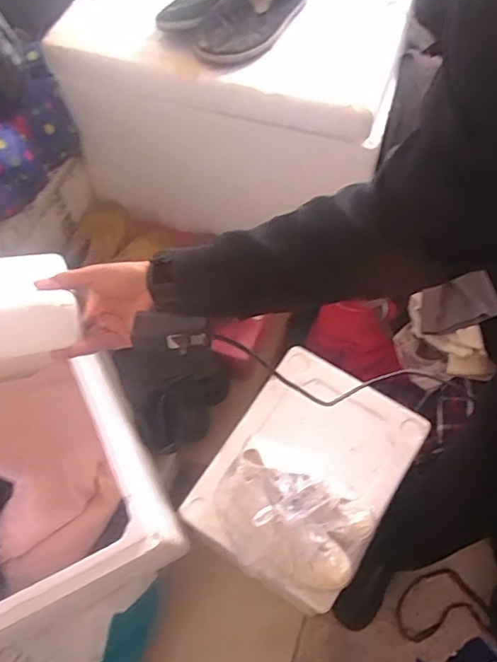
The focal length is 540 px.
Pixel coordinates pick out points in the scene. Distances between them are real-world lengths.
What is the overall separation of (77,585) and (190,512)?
224mm

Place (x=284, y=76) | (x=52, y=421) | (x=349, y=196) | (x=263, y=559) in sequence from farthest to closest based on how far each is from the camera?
(x=349, y=196), (x=284, y=76), (x=52, y=421), (x=263, y=559)

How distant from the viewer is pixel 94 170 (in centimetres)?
128.3

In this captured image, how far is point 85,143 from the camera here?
122.3 centimetres

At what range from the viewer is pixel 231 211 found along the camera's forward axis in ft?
3.931

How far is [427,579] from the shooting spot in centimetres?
114.3

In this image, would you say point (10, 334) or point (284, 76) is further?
point (284, 76)

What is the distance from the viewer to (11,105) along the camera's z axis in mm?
990

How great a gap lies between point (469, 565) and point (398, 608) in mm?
190

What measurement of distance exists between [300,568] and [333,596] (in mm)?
69

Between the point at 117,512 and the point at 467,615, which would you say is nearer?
the point at 117,512

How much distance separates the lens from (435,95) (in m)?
1.037

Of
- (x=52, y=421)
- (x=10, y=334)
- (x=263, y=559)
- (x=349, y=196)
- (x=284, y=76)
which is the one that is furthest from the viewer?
(x=349, y=196)

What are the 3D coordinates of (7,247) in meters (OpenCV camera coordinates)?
(-0.444, -0.149, 1.073)

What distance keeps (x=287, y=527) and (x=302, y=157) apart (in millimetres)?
645

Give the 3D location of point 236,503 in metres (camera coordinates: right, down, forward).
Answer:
(-0.015, 0.269, 0.815)

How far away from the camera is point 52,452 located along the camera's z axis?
0.833 meters

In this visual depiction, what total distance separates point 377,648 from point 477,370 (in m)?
0.627

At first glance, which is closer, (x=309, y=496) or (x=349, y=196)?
(x=309, y=496)

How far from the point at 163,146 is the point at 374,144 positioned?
42.1 cm

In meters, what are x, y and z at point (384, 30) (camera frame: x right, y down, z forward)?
(0.266, -0.564, 1.047)

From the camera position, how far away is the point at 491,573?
3.691 ft

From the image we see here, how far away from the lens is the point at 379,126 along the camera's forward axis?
0.965 metres
